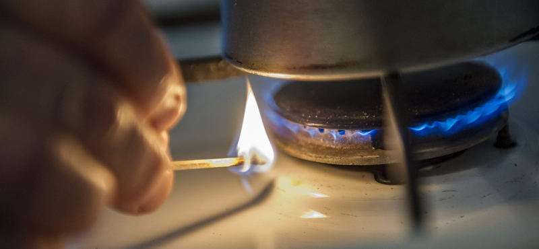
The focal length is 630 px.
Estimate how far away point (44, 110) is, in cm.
13.5
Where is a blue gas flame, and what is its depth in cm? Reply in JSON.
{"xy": [431, 126], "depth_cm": 18.4}
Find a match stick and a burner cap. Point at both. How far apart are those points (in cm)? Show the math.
Match stick: pixel (207, 163), depth: about 18.5 cm
Burner cap: pixel (366, 97), depth: about 20.2 cm
Offset in the image plane: about 5.4 cm
Depth offset = 20.2 - 18.5 = 1.7 cm
Straight-line distance = sqrt(offset in the image plane^2 + depth offset^2) = sqrt(5.4^2 + 1.7^2) = 5.7 cm
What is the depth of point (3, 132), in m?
0.13
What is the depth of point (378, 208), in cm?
17.7
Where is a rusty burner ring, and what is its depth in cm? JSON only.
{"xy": [361, 115], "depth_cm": 19.2}
